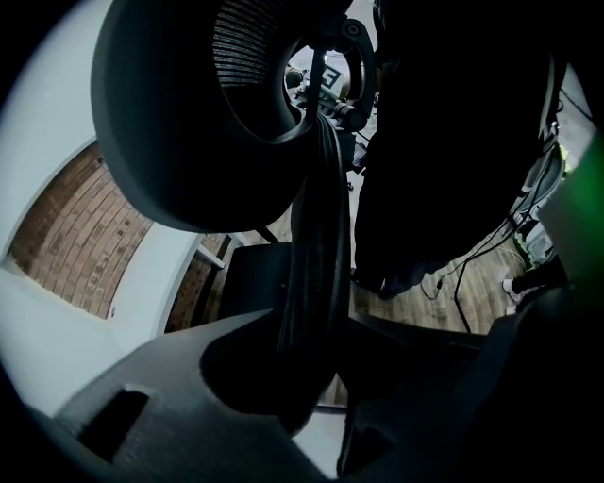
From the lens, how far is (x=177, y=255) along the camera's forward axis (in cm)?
47.4

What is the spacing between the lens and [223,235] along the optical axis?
4.754 feet

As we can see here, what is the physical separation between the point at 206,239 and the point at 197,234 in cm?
81.7

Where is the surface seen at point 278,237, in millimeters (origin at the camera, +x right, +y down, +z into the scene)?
(-236, -19, 1448)

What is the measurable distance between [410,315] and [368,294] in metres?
0.329

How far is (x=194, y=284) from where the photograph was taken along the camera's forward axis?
1.056 meters

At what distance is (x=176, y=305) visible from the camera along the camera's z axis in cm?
85.4

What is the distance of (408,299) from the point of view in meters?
0.829

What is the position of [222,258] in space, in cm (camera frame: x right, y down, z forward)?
(-84.5, 21.2, 139.5)

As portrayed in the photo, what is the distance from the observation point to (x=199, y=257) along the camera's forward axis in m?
1.128

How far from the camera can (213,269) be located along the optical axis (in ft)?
4.185

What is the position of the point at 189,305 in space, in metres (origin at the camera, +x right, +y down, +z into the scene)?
(-0.962, 0.567, 0.969)

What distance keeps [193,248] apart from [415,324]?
1347 millimetres

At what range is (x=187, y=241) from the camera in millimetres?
513

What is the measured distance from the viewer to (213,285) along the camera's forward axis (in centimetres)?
124.1
